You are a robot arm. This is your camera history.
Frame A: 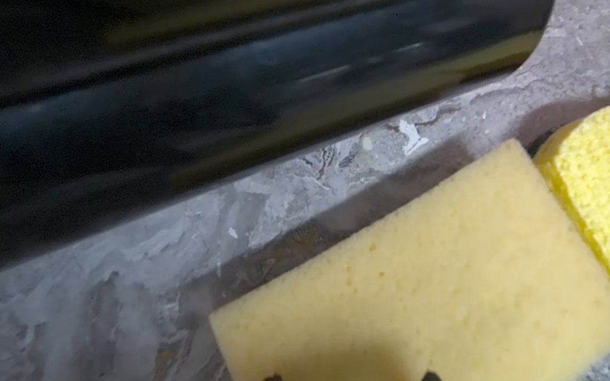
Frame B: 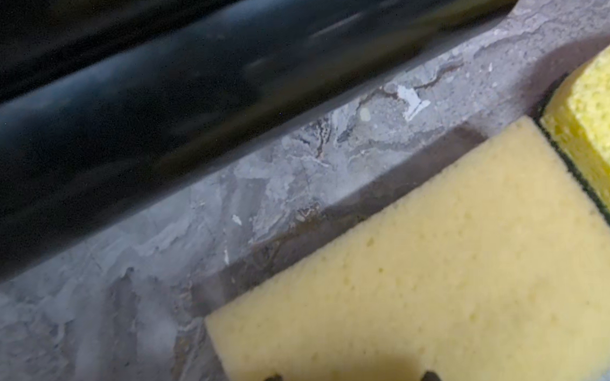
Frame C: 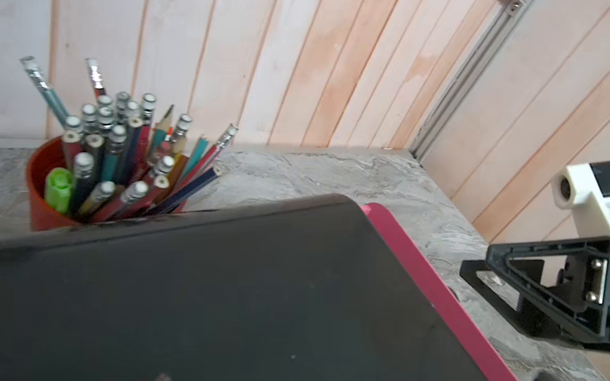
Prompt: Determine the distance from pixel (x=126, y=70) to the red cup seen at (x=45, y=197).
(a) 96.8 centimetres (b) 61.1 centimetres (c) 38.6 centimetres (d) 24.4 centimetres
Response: d

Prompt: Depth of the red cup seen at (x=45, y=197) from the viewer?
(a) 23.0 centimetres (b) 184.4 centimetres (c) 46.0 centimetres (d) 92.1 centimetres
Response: a

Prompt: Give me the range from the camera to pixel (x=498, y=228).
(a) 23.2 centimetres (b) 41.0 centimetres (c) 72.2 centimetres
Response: c

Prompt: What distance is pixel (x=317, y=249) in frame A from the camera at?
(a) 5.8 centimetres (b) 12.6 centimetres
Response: b

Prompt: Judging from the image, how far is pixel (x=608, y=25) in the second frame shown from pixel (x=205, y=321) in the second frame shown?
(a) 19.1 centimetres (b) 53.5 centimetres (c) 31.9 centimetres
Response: a

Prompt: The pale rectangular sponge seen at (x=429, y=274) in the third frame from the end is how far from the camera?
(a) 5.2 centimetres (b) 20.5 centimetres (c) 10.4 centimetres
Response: c

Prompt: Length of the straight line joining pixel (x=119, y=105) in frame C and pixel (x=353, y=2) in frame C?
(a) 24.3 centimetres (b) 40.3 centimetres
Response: b

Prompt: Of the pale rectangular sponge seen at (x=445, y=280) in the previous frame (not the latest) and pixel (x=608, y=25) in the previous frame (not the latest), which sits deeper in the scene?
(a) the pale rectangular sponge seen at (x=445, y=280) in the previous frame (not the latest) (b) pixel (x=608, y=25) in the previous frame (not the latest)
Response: b

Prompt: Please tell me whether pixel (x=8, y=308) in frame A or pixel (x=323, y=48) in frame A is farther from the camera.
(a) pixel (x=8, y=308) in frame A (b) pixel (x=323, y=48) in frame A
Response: a

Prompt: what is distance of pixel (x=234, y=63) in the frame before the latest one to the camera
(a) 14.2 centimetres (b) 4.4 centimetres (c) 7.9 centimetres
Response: c

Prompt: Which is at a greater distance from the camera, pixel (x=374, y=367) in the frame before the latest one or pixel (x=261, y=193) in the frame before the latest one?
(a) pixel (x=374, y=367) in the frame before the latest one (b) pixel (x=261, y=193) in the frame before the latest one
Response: b

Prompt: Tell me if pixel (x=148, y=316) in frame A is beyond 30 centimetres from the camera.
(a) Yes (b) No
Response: b

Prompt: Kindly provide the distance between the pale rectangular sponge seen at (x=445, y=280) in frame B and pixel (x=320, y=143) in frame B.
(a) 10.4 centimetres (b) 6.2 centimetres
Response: b

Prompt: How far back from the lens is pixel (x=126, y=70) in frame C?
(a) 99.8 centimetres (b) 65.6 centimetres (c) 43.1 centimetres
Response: c

